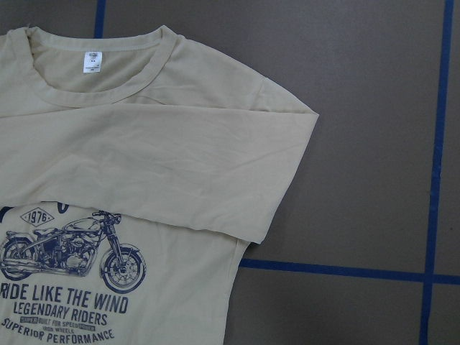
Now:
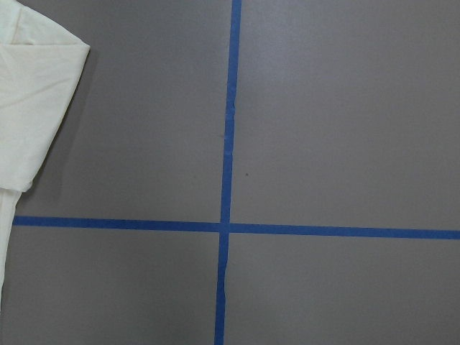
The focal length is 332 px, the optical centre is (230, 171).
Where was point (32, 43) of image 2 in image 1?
[268, 110]
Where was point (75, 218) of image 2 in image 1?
[293, 267]
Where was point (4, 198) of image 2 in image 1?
[237, 246]
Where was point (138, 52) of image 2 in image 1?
[357, 119]
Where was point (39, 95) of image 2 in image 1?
[270, 155]
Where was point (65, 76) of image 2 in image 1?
[294, 139]
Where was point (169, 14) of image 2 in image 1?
[386, 85]
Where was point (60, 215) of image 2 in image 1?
[281, 264]
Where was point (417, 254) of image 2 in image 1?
out of view
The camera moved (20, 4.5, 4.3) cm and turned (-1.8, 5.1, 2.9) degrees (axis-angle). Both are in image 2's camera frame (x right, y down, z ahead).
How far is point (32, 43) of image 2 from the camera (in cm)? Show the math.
Same point in image 1: (268, 110)
Lens distortion: small
With the camera's turn undone = (268, 110) rotated by (1.8, -5.1, -2.9) degrees = (235, 98)
Disparity in x = 235 - 32 = 203 px
Pixels from centre = 235 - 230 = 5 px
Depth = (focal length * move right - pixels from centre * move ahead) / disparity = (332 * 20 - 5 * 4.3) / 203 = (6640 - 21.5) / 203 = 6618.5 / 203 = 32.6 cm
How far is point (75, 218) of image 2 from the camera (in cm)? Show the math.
Same point in image 1: (293, 267)
Lens distortion: small
With the camera's turn undone = (293, 267) rotated by (1.8, -5.1, -2.9) degrees = (267, 252)
Disparity in x = 267 - 75 = 192 px
Pixels from centre = 267 - 230 = 37 px
Depth = (focal length * move right - pixels from centre * move ahead) / disparity = (332 * 20 - 37 * 4.3) / 192 = (6640 - 159.1) / 192 = 6480.9 / 192 = 33.8 cm
